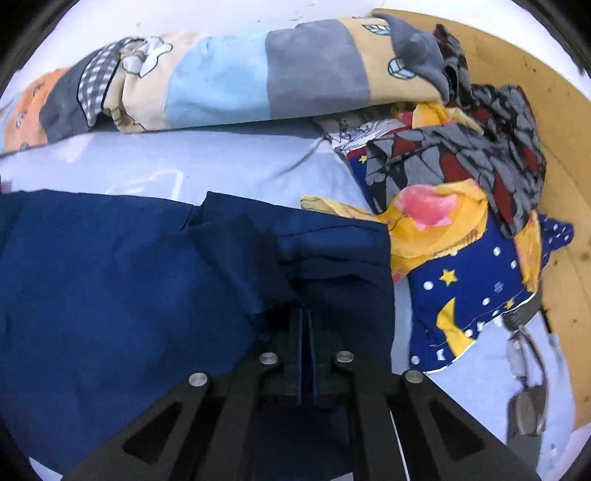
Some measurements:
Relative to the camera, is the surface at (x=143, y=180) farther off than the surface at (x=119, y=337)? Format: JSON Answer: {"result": true}
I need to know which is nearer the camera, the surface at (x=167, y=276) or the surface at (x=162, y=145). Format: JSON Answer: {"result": "surface at (x=167, y=276)"}
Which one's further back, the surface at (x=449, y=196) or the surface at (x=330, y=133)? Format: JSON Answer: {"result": "surface at (x=330, y=133)"}
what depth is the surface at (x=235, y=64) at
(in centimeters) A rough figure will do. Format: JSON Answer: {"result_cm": 19}
